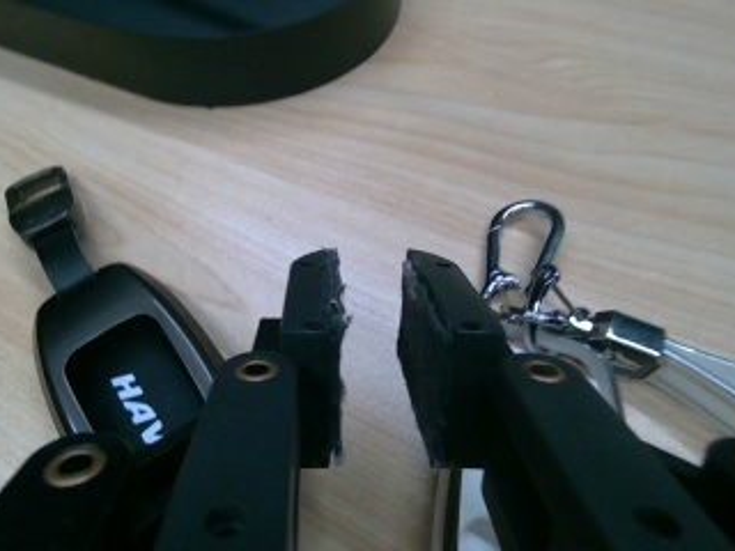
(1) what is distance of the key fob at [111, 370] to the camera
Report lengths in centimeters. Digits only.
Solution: 11.8
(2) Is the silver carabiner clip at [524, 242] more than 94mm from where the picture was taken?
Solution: Yes.
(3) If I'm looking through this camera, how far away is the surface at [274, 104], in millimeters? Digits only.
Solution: 194
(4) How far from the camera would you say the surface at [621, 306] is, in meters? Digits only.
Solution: 0.152
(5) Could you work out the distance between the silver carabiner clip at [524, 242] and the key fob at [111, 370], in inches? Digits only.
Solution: 5.0
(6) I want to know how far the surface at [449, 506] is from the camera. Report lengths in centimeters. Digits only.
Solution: 11.1
